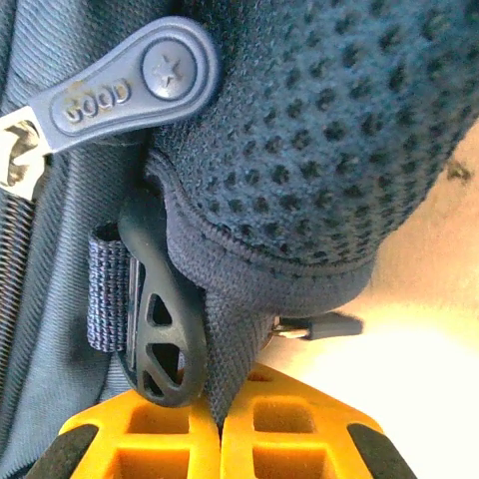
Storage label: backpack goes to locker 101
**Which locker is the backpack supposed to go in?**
The backpack should go in locker 101.

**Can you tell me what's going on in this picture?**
It's a close-up of a navy blue fabric bag with a mesh-covered padded part, a zipper pull and a black plastic strap fitting, with orange gripper fingers reaching in at the bottom.

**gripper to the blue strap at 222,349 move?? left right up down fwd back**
1 mm left, 28 mm up, 19 mm back

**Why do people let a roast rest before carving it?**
Resting helps the meat hold on to its juices when it's cut.

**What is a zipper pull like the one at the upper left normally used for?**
It gives you something to hold when opening or closing a zipper.

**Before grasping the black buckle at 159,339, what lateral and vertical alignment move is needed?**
12 mm left, 28 mm up

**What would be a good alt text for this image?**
Orange gripper fingers close to the fabric and fittings of a navy blue bag.

